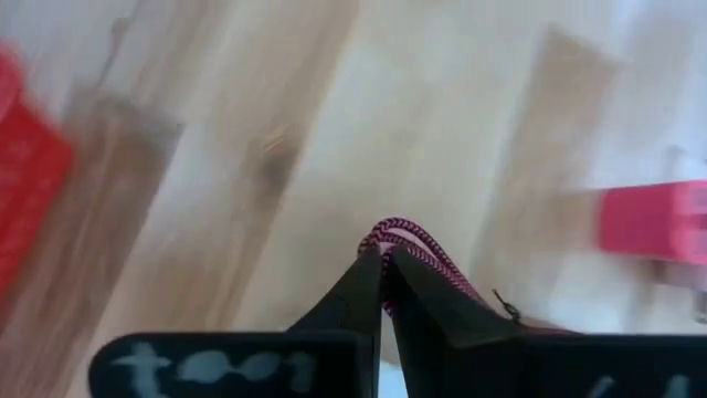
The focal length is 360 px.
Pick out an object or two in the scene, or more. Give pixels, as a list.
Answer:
- dark red cord (414, 245)

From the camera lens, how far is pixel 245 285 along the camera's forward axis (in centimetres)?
13.8

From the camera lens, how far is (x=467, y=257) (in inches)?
6.34

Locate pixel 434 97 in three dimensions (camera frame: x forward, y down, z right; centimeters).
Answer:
(16.1, -4.7, 3.5)

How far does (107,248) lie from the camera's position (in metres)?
0.127

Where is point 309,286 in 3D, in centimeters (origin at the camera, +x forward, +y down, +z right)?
(14.4, 3.4, -1.9)

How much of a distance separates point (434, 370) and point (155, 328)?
4.36 inches

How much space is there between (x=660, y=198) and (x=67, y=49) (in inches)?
9.40

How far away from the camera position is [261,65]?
0.143 metres

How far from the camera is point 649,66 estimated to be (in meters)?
0.192

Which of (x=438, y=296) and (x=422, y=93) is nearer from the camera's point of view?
(x=438, y=296)

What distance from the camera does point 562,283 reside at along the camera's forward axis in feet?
0.565

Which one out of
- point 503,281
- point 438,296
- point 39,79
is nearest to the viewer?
point 438,296

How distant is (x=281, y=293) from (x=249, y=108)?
7.4 centimetres

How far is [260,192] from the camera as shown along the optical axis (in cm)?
14.1

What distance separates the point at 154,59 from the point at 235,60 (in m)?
0.030

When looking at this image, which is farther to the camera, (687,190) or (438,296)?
(687,190)

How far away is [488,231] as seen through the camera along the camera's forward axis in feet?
0.538
